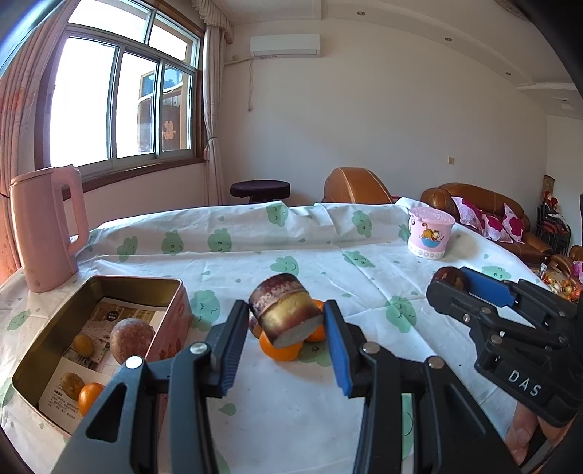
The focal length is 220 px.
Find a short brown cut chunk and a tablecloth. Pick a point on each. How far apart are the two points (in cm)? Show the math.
Short brown cut chunk: at (286, 311), depth ≈ 10.5 cm
Tablecloth: at (328, 394), depth ≈ 15.4 cm
Gap in the image plane ≈ 9.7 cm
Depth gap = 15.4 − 10.5 = 4.9 cm
Total distance = √(gap in the image plane² + depth gap²) = √(9.7² + 4.9²) = 10.9 cm
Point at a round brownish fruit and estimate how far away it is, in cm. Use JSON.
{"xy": [132, 339], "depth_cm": 14.3}
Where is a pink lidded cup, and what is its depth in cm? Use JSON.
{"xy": [431, 233], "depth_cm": 35.6}
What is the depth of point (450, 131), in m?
1.928
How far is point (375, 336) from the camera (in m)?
0.212
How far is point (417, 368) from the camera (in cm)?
6.6
